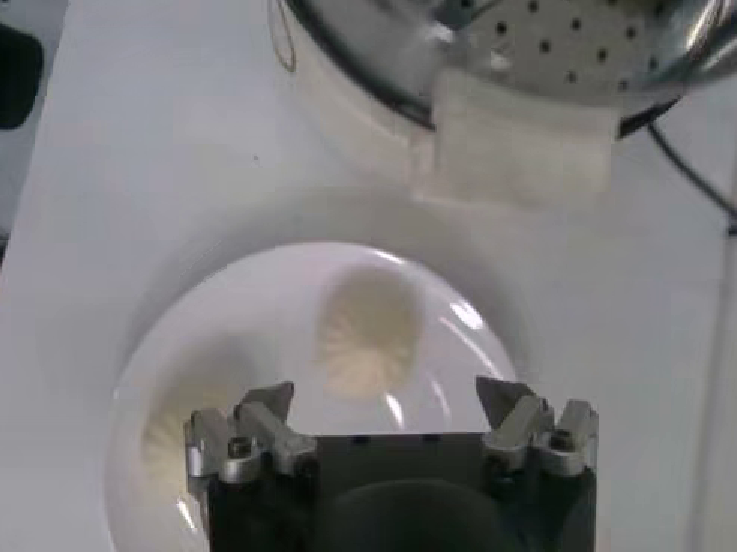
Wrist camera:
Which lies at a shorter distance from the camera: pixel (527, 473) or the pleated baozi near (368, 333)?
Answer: pixel (527, 473)
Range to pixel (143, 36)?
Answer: about 395 mm
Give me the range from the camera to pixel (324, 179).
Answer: about 410 mm
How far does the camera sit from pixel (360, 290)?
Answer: about 391 mm
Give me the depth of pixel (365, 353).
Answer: about 397 mm
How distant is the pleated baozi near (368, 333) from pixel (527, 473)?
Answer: about 246 mm
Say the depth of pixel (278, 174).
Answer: about 404 mm
